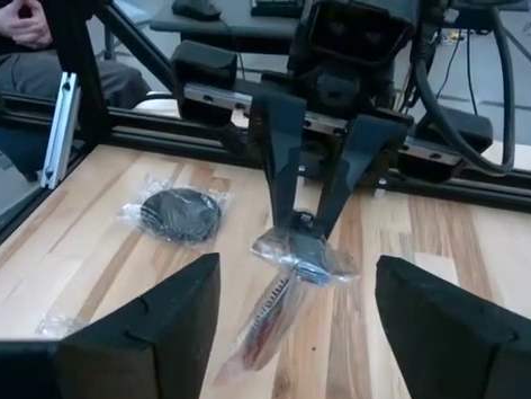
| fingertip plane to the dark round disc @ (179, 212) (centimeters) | 30.2 |
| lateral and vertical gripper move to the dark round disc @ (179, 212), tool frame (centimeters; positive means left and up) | 11.0, -10.4 |
